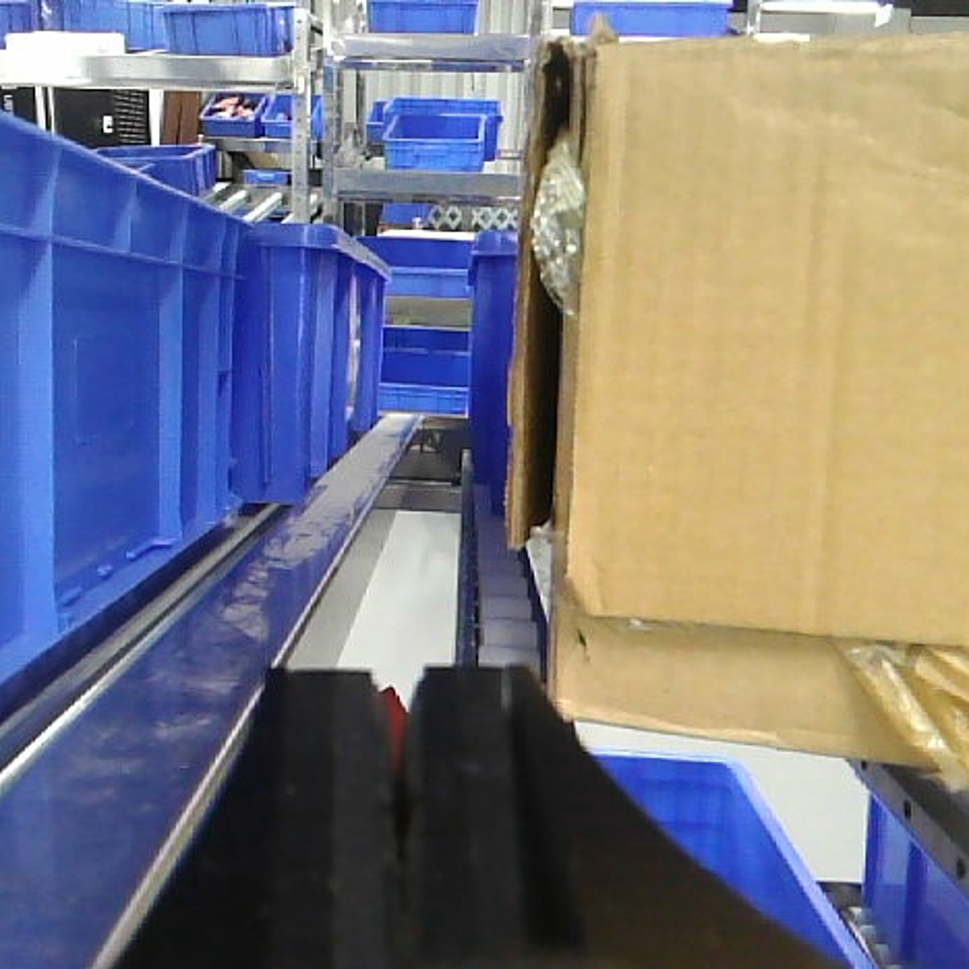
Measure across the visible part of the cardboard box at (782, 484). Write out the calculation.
Actual span ≈ 18.7 cm
Endpoints: (782, 44), (782, 746)
Span in the image = 746 − 44 = 702 px
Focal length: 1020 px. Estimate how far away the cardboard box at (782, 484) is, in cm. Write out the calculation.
Depth = focal length × actual span / span in the image = 1020 × 18.7 / 702 = 27.2 cm
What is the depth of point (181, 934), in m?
0.072
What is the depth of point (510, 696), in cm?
10.4
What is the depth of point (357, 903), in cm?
7.3
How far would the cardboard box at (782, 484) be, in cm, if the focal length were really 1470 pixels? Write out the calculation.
Depth = focal length × actual span / span in the image = 1470 × 18.7 / 702 = 39.2 cm
